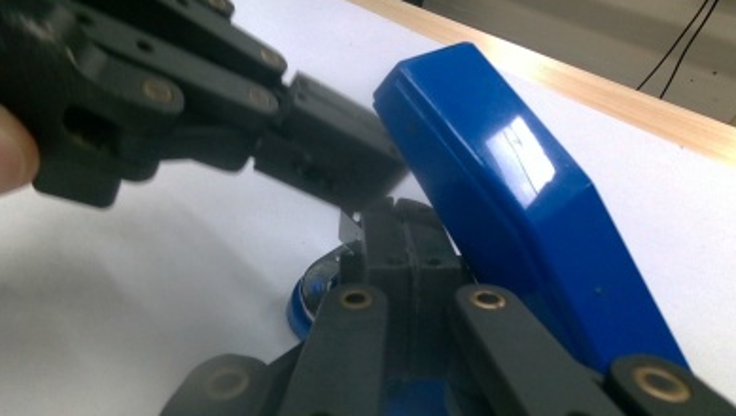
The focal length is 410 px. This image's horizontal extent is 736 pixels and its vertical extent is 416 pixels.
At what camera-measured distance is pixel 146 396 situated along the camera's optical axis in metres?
0.118

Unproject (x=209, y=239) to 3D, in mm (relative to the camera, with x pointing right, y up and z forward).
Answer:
(-63, -12, 162)

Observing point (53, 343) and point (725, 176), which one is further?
point (725, 176)

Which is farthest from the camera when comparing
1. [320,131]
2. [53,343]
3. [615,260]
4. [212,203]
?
[212,203]

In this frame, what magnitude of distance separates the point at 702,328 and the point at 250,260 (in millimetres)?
165

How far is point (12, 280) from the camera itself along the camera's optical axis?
14.2 centimetres

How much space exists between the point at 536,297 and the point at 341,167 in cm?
5.5

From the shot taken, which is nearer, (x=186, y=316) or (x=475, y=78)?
(x=475, y=78)

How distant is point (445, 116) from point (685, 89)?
4.477 ft

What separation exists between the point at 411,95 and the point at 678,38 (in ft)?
4.271

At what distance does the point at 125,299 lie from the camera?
0.140 metres

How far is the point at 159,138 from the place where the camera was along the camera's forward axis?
76 mm

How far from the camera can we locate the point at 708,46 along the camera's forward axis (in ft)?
3.414

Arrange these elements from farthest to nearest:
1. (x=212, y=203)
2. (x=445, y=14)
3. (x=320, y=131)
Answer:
1. (x=445, y=14)
2. (x=212, y=203)
3. (x=320, y=131)

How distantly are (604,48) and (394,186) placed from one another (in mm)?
1320

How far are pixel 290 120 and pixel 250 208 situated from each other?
89 mm

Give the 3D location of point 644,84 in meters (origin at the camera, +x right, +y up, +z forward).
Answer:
(0.754, 0.338, 1.132)

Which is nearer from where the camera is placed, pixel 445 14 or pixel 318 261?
pixel 318 261

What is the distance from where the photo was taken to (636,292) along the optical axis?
2.94 inches

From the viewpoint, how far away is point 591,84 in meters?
0.326

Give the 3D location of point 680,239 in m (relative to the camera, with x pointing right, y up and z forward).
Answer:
(0.134, -0.013, 0.178)

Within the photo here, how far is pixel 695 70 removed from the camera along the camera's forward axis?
108.1cm

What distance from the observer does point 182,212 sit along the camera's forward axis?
17.2 cm
